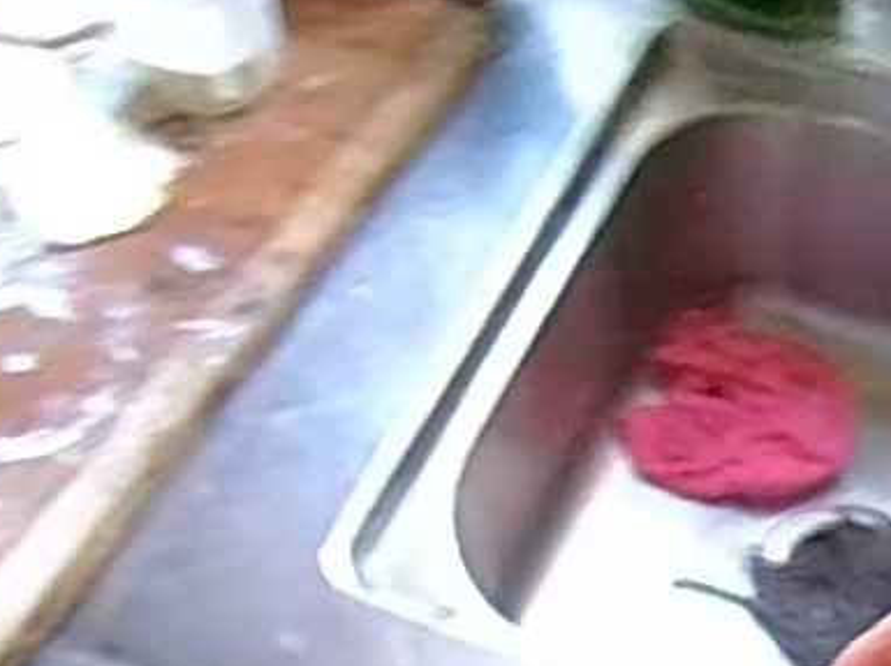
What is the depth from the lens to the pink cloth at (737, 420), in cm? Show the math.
Edge pixels: (617, 425), (856, 423)
Physical span across the line of sight ≈ 14.6 cm
Span in pixels = √((856 - 617)² + (425 - 423)²) = 239 px
Focal length ≈ 1550 px
Distance = focal length × physical span / span in pixels = 1550 × 14.6 / 239 = 94.7 cm
